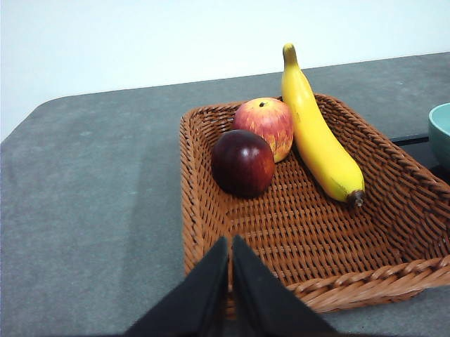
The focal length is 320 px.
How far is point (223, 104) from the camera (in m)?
0.412
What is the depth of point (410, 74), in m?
0.632
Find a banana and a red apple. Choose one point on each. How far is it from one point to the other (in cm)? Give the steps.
Banana: at (333, 168), depth: about 29.7 cm
Red apple: at (266, 116), depth: about 34.1 cm
Offset in the image plane: about 8.0 cm
Depth offset = 34.1 - 29.7 = 4.4 cm
Straight-line distance = sqrt(offset in the image plane^2 + depth offset^2) = sqrt(8.0^2 + 4.4^2) = 9.1 cm
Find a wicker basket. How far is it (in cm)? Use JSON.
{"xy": [342, 256], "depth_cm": 25.9}
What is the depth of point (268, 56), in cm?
69.3
